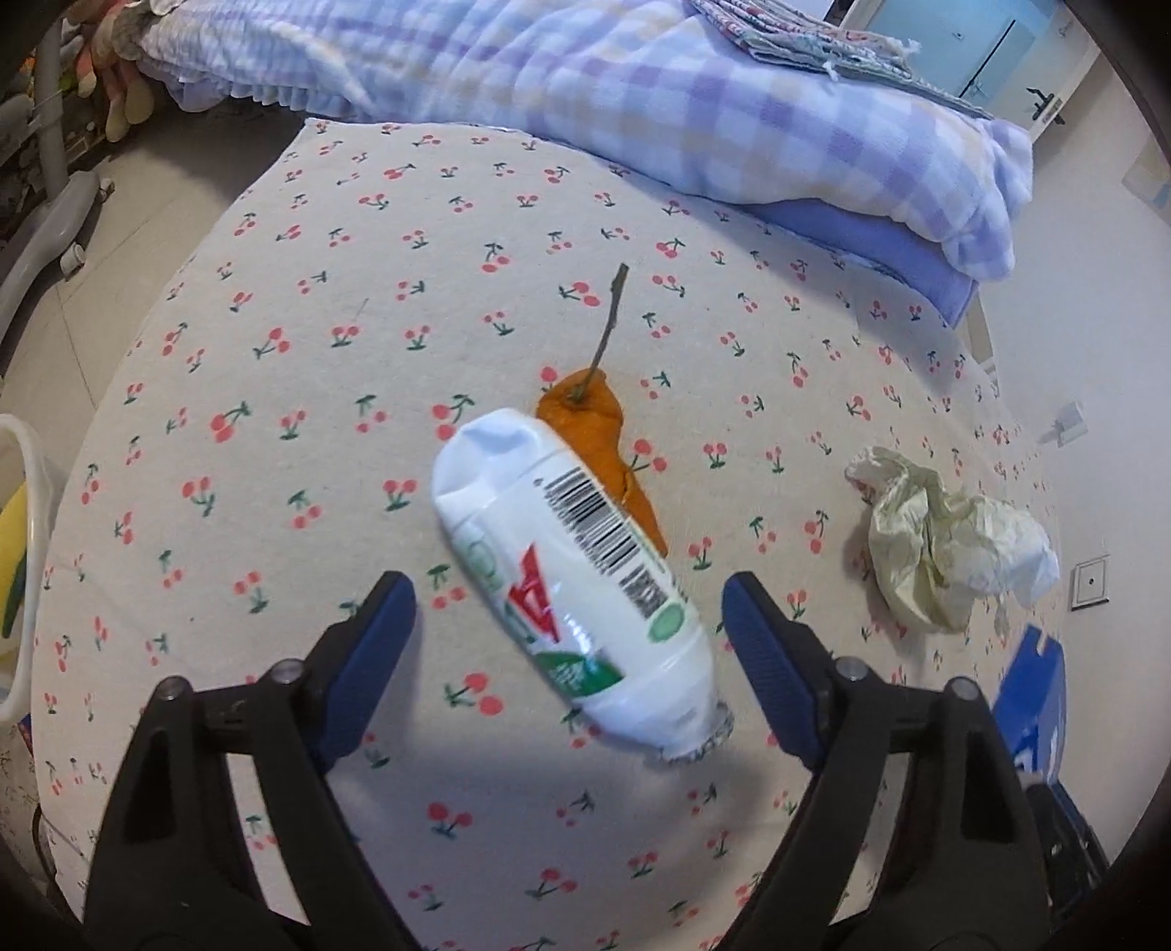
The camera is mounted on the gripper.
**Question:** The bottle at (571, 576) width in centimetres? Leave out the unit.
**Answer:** 4.6

